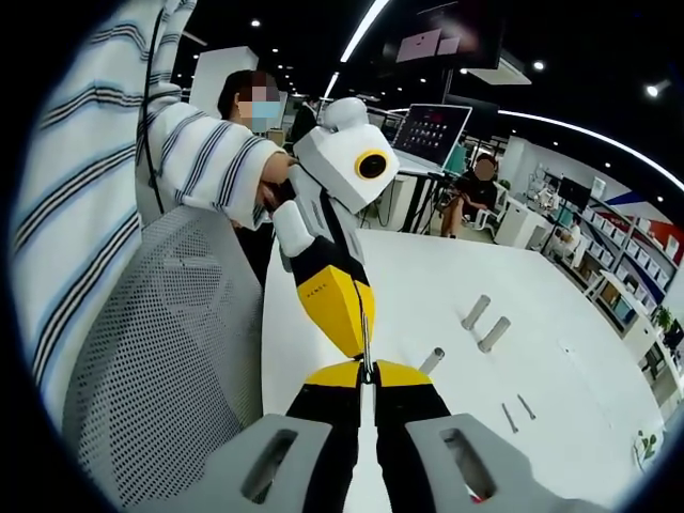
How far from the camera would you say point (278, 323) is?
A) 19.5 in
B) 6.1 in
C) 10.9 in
C
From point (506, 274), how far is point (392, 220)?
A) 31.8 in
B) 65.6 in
B
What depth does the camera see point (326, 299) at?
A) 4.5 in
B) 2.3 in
A
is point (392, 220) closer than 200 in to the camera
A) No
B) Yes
B
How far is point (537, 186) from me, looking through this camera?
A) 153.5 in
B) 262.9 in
A
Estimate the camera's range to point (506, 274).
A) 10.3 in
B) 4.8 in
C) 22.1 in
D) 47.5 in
C
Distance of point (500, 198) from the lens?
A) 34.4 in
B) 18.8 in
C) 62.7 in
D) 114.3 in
D
